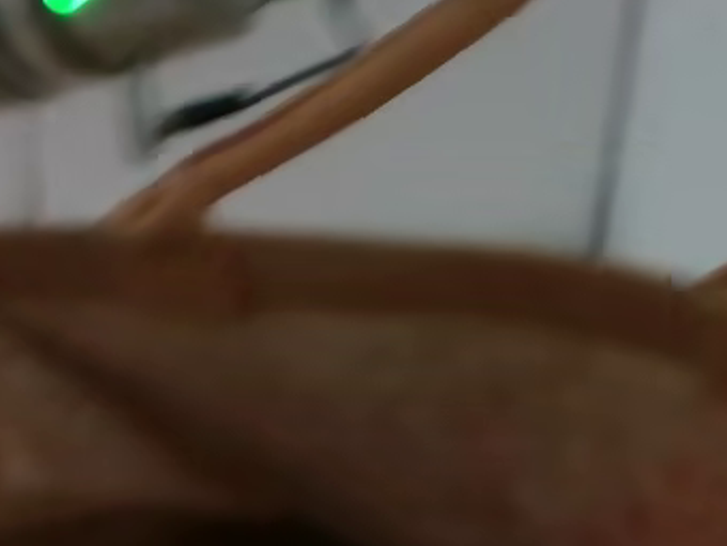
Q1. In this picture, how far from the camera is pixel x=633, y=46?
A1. roughly 0.823 m

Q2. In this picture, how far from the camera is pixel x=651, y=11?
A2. roughly 0.797 m

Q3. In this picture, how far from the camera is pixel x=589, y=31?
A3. roughly 0.845 m

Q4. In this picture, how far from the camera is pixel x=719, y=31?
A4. roughly 0.734 m

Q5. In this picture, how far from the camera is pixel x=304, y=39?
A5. roughly 0.812 m

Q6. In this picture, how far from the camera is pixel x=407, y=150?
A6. roughly 0.861 m

